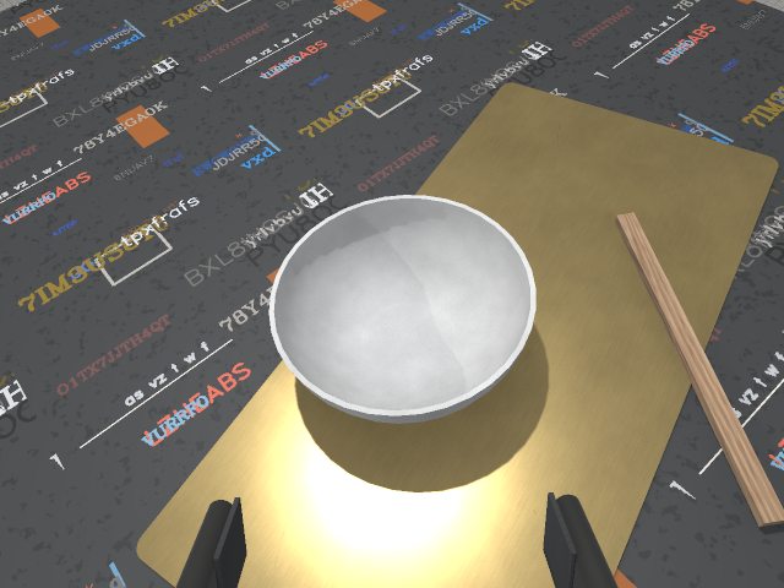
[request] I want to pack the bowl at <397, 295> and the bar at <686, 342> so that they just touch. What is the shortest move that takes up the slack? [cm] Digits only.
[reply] 9.6
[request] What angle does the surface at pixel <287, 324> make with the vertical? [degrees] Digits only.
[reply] 18
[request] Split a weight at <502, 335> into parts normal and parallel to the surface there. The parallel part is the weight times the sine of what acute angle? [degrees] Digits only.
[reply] 53
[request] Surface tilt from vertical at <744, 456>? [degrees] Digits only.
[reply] 90
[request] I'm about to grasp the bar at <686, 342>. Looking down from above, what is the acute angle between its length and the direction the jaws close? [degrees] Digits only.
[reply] 83
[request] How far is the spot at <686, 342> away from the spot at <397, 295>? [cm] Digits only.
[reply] 18.5
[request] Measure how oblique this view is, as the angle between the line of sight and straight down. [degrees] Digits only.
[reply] 36
